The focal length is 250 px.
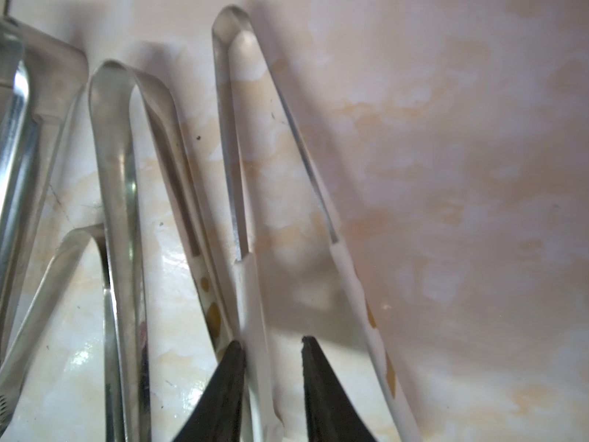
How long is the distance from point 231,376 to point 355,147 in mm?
83

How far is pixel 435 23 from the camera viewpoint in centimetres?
8.3

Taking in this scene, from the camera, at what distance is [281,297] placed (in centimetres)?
11.1

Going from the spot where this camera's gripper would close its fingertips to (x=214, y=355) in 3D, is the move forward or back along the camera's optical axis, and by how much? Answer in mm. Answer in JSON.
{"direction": "forward", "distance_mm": 25}

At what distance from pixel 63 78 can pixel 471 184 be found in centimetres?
16.4

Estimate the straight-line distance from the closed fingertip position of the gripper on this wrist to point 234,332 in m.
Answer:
0.03

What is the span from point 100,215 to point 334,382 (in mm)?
120

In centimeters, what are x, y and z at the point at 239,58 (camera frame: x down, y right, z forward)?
(-5.7, -2.1, 9.0)

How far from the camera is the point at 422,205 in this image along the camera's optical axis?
0.10 meters

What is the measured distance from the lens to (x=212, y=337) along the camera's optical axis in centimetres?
11.1

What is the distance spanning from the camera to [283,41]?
88mm

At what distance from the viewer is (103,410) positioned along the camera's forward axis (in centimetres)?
14.0

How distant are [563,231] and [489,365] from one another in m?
0.05

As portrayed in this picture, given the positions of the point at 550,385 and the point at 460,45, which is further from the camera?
the point at 550,385

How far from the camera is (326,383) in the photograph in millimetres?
74

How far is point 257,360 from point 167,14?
0.427ft

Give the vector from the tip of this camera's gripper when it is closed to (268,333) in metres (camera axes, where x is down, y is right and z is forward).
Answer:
(0.001, -0.004, 0.019)

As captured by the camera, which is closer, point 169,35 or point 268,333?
point 169,35

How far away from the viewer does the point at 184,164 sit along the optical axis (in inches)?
3.91

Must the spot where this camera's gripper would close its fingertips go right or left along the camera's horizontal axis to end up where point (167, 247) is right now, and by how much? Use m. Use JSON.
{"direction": "left", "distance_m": 0.051}

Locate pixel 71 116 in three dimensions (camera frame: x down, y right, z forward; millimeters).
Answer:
(-44, -100, 101)

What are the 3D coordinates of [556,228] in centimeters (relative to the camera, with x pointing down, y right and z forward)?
(0.2, 8.9, 9.3)

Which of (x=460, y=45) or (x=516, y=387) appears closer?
(x=460, y=45)

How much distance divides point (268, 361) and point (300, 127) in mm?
98

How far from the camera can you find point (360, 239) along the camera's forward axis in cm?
10.1
